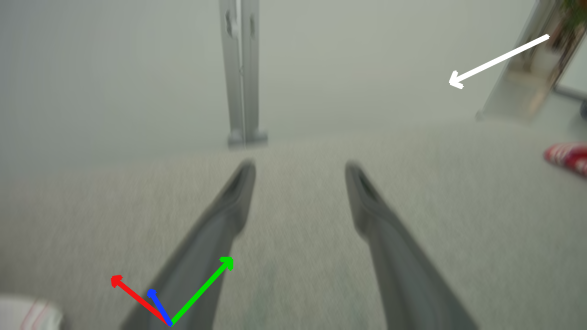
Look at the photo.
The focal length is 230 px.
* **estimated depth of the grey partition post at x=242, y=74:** 52.0 cm
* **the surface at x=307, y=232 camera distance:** 17.4 cm
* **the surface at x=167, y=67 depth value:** 45.8 cm
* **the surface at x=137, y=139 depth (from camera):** 50.7 cm
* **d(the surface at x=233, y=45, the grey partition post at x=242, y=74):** 6.4 cm
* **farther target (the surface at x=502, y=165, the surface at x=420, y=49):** the surface at x=420, y=49
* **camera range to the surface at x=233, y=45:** 48.1 cm
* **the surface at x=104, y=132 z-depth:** 47.5 cm
